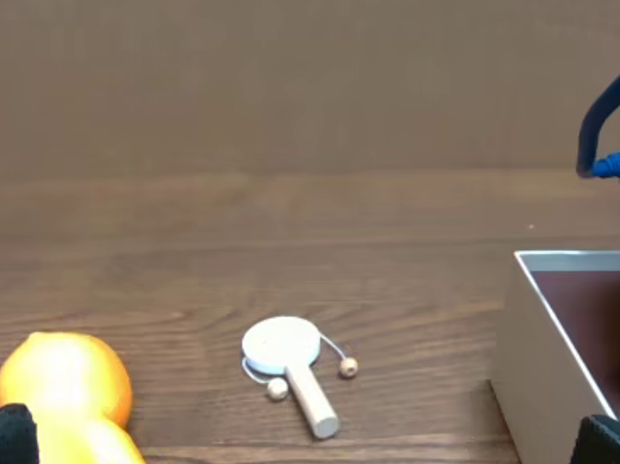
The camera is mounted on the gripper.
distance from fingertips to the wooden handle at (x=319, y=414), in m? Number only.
0.209
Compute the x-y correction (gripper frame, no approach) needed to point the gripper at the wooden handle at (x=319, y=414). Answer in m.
right: 0.005, down: 0.142
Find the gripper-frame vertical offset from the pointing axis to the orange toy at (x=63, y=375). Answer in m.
down: 0.102
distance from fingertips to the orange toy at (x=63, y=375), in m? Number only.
0.207
